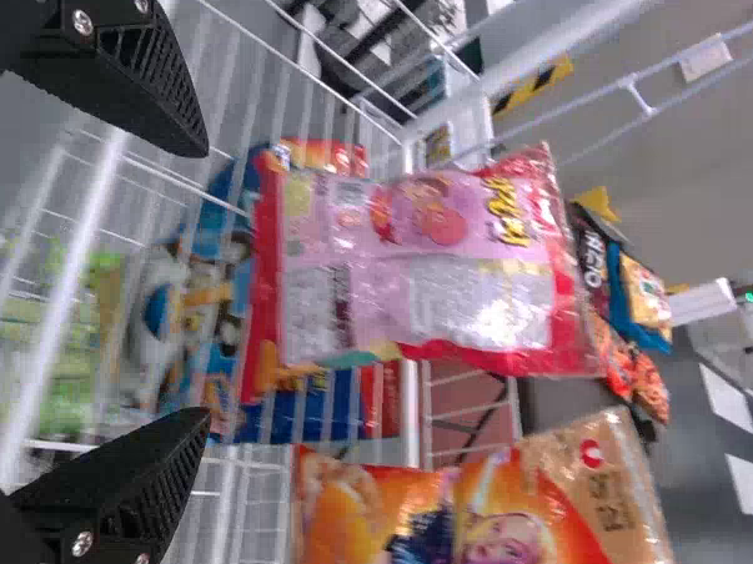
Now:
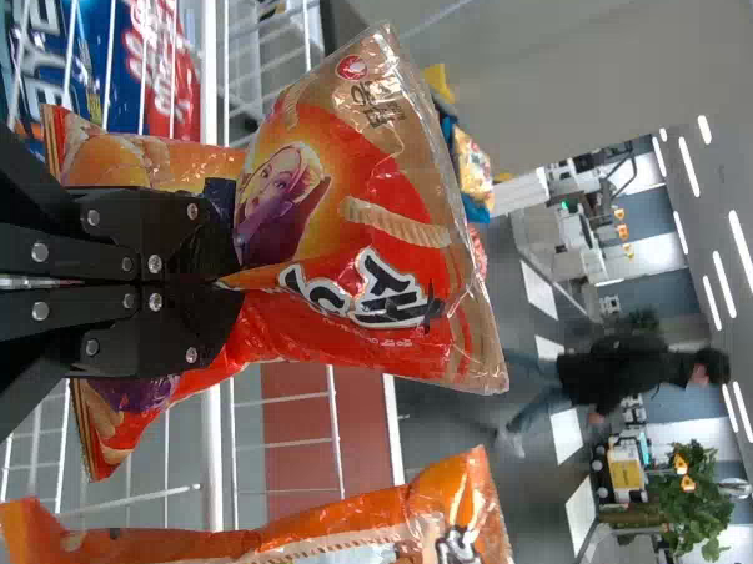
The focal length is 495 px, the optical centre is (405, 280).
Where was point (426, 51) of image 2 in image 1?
[588, 174]
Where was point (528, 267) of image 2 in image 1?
[710, 371]
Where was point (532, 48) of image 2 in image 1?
[707, 166]
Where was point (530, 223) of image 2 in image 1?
[708, 322]
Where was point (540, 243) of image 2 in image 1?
[722, 343]
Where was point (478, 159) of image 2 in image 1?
[651, 286]
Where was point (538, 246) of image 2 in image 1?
[721, 346]
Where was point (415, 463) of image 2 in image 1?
out of view
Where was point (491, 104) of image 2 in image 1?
[661, 221]
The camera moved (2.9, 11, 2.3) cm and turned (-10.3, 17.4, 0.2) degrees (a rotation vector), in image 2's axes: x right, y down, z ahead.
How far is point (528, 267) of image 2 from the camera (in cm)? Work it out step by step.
Same point in image 1: (710, 371)
Lens distortion: small
With the camera's turn undone = (710, 371) rotated by (10.3, -17.4, -0.2) degrees = (528, 274)
Shift in y = 274 - 267 = 7 px, too small to triangulate
Depth ≈ 622.3 cm
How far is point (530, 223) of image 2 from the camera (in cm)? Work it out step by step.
Same point in image 1: (708, 322)
Lens distortion: small
With the camera's turn undone = (708, 322) rotated by (10.3, -17.4, -0.2) degrees = (529, 232)
Shift in y = 232 - 223 = 9 px, too small to triangulate
Depth ≈ 614.1 cm
